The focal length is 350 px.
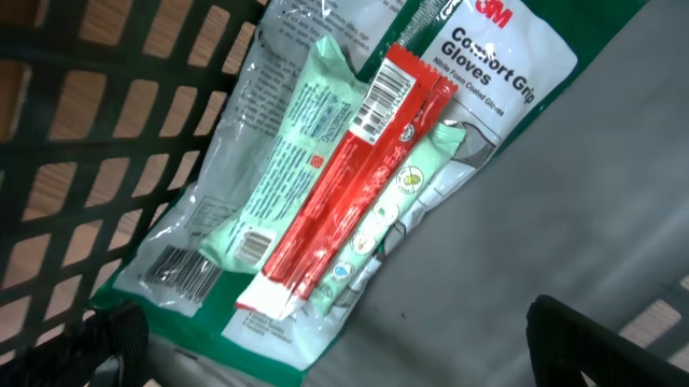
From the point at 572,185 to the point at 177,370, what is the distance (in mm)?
286

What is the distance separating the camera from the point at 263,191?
0.166 m

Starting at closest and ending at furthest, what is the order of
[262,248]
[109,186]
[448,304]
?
[109,186]
[262,248]
[448,304]

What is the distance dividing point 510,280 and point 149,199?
0.652 ft

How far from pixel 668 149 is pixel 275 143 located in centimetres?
18.2

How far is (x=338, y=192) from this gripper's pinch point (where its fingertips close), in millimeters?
71

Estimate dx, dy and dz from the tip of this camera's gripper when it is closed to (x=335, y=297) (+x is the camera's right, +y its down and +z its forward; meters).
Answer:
(-0.005, 0.021, 0.089)

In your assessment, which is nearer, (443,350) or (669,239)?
(669,239)

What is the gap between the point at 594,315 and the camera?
0.185 m

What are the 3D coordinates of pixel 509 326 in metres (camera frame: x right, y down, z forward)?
(0.094, 0.075, 0.198)

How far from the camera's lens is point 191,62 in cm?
14.6

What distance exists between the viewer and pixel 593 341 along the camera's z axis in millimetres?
69

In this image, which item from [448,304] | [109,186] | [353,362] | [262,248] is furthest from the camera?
[353,362]

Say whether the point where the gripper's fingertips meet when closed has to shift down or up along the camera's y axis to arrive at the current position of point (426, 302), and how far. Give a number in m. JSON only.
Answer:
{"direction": "down", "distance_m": 0.030}

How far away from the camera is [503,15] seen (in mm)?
146

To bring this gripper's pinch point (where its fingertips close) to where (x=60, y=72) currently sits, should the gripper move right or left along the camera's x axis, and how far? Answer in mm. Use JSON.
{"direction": "left", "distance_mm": 85}

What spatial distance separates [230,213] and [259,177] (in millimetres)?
26

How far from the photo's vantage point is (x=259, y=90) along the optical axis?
170mm

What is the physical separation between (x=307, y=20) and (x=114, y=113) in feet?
0.296

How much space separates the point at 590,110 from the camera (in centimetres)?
16.3

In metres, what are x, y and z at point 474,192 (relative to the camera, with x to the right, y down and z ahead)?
(0.068, -0.001, 0.185)

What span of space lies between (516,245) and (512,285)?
0.024 meters

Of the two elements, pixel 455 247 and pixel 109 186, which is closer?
pixel 109 186

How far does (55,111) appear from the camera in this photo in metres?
0.110

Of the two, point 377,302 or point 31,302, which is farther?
point 377,302

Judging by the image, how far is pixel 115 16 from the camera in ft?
0.354

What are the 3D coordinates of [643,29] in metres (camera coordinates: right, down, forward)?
(0.130, -0.072, 0.151)
